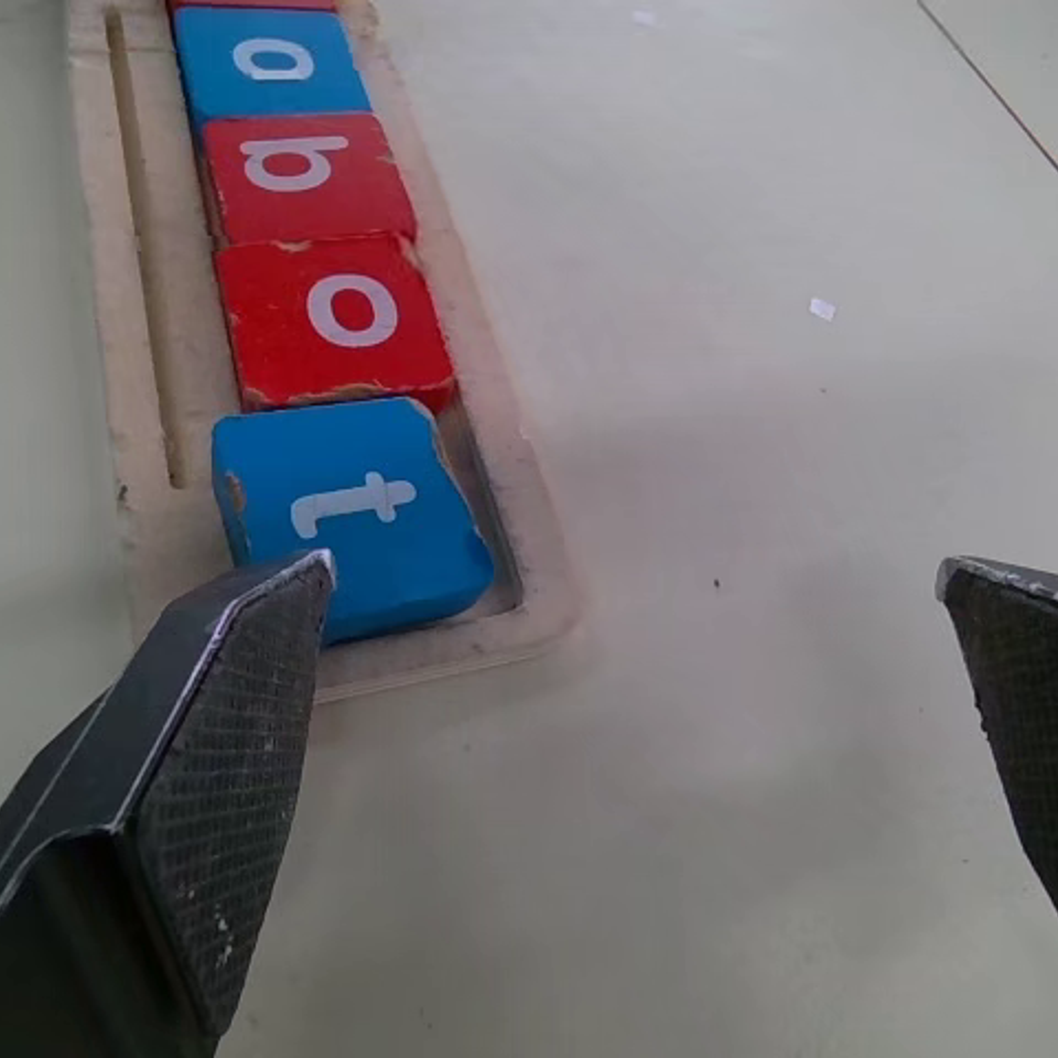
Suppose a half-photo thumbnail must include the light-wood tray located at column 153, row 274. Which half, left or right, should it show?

left

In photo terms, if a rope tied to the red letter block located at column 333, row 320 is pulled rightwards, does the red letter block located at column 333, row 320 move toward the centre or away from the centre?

toward the centre

